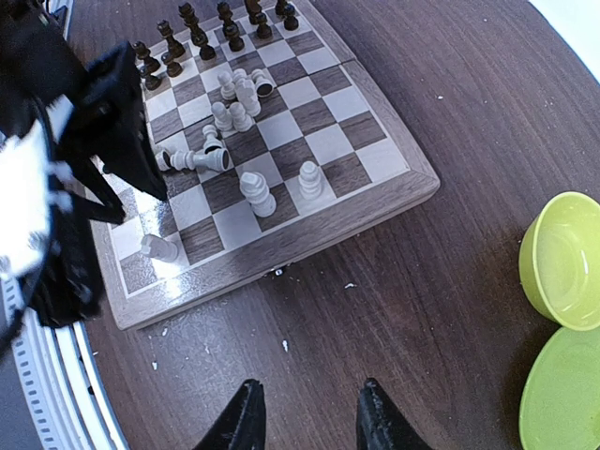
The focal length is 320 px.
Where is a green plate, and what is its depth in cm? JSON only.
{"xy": [559, 375], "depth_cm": 20.4}
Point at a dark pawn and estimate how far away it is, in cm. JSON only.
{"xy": [173, 67], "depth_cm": 27.4}
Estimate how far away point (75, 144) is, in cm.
12.5
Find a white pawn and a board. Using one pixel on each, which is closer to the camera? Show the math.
White pawn: at (253, 183), depth ~ 20.5 cm
Board: at (328, 116), depth ~ 25.6 cm
Depths: 20.5 < 25.6
Closer: white pawn
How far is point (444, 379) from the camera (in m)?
0.219
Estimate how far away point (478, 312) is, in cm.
23.1
